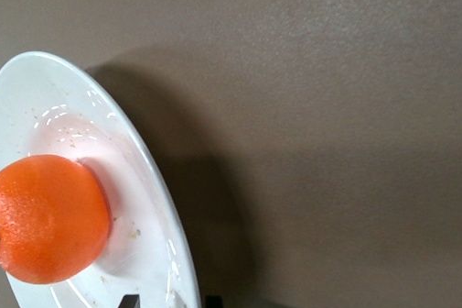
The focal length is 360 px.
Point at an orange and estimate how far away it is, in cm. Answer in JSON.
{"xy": [46, 216], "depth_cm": 18.1}
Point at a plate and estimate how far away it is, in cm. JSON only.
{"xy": [46, 106], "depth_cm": 21.2}
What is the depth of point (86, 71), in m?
0.21
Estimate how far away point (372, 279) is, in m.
0.12
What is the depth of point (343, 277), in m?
0.13
